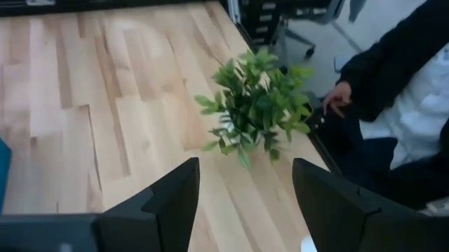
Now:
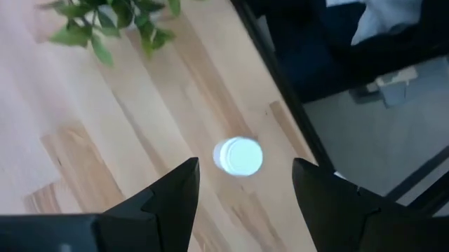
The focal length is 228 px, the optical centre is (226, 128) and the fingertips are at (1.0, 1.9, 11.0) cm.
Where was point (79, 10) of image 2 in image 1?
[235, 133]
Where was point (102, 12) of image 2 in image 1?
[244, 136]
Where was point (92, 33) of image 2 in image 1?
[239, 147]
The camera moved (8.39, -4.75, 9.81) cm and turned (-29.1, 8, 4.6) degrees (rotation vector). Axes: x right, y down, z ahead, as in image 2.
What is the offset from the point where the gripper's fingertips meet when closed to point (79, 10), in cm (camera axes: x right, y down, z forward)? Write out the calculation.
In image 1: (235, 133)
Lens distortion: small
Corrected for the turn = (235, 133) rotated by (29.1, -8, -4.6) degrees = (197, 8)
Disparity in x = 197 - 79 = 118 px
Pixels from centre = 197 - 226 = -29 px
Depth = (focal length * move right - pixels from centre * move ahead) / disparity = (228 * 8.39 - (-29) * 9.81) / 118 = (1912.92 - (-284.49)) / 118 = 2197.41 / 118 = 18.6 cm
Right of the camera ≈ -12.2 cm
Down from the camera ≈ -9.8 cm
From the fingertips = (right, down, depth) - fingertips = (-12.2, -9.8, 18.6) - (1.0, 1.9, 11.0) = (-13.2, -11.7, 7.6) cm
Between the fingers? no
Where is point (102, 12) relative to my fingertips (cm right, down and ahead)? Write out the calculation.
In image 1: (244, 136)
Lens distortion: small
Corrected for the turn = (244, 136) rotated by (29.1, -8, -4.6) degrees = (207, 11)
Disparity in x = 207 - 102 = 105 px
Pixels from centre = 207 - 226 = -19 px
Depth = (focal length * move right - pixels from centre * move ahead) / disparity = (228 * 8.39 - (-19) * 9.81) / 105 = (1912.92 - (-186.39)) / 105 = 2099.31 / 105 = 20.0 cm
Right of the camera ≈ -11.0 cm
Down from the camera ≈ -10.4 cm
From the fingertips = (right, down, depth) - fingertips = (-11.0, -10.4, 20.0) - (1.0, 1.9, 11.0) = (-12.0, -12.3, 9.0) cm
Between the fingers? no
